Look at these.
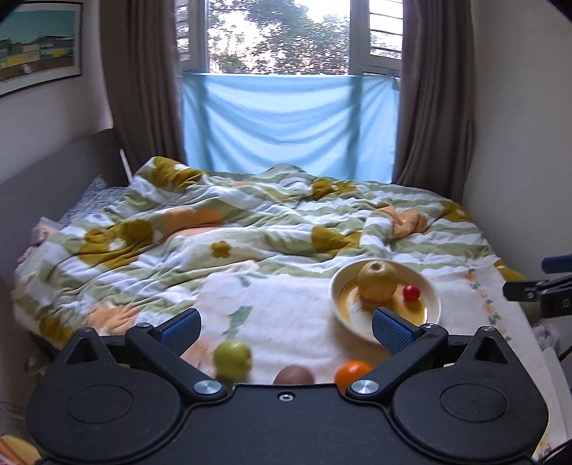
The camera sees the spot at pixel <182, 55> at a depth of 1217 millimetres.
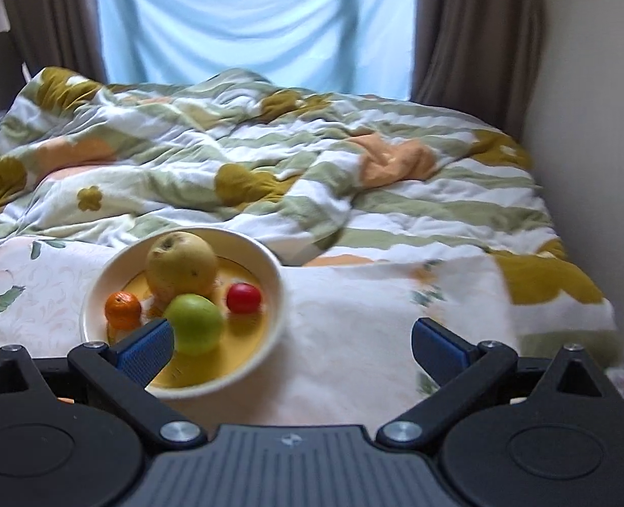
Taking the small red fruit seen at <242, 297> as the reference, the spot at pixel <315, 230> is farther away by 328 millimetres.
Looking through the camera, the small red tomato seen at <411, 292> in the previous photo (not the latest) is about 424 millimetres away.
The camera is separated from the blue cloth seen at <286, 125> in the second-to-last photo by 1460 millimetres.
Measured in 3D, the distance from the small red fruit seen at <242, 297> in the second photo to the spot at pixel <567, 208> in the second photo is 972 millimetres.
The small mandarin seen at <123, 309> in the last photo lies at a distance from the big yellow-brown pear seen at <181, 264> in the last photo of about 70 millimetres.
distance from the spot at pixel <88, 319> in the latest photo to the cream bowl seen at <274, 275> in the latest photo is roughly 183 millimetres
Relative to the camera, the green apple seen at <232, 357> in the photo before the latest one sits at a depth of 314 millimetres.
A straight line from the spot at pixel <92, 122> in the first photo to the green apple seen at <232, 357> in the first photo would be 1609 millimetres long.
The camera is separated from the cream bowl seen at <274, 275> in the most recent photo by 354 millimetres.
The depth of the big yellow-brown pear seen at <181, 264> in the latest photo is 321 millimetres.
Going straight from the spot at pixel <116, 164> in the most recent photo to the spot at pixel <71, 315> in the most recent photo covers 637 millimetres.
